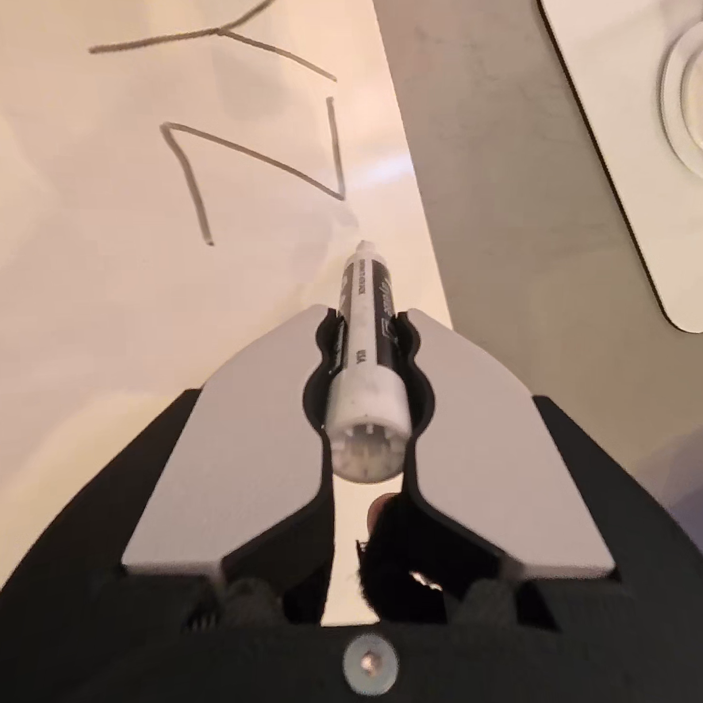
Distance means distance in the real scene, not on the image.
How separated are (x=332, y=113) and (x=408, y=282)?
0.257 feet

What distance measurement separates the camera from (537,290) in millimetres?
231

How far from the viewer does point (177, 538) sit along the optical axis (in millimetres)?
68

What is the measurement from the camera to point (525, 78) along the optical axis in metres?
0.219

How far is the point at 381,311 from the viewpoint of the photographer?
12.3 centimetres

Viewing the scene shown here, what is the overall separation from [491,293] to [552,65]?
4.65 inches

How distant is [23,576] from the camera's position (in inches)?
2.51

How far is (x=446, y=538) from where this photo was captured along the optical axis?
0.069m

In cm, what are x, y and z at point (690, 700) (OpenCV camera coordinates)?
(3.7, 3.8, 5.0)

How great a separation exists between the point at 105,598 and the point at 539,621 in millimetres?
56

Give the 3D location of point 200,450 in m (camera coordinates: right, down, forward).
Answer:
(-0.026, 0.017, 0.082)

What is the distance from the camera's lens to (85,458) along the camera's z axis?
177 mm

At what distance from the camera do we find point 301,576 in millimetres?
76

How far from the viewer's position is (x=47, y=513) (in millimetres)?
175

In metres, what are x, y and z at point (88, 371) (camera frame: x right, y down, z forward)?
(-0.096, 0.007, 0.175)
